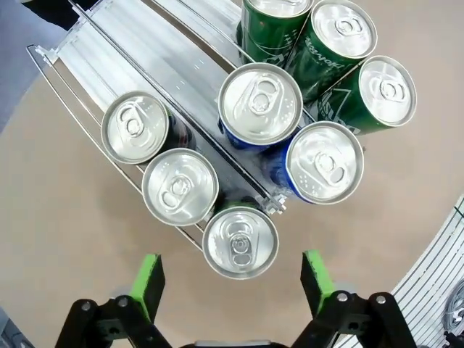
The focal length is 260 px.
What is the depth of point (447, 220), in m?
0.438
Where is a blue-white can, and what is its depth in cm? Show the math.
Position in the image: (259, 101)
Edges: (220, 123), (298, 87)
Apparent size = sqrt((298 - 220)^2 + (123 - 87)^2) = 86 px
Actual size: about 5.3 cm
Depth = focal length * actual size / apparent size = 260 * 5.3 / 86 = 16.0 cm
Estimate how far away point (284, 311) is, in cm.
30.3
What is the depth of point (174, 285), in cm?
30.2
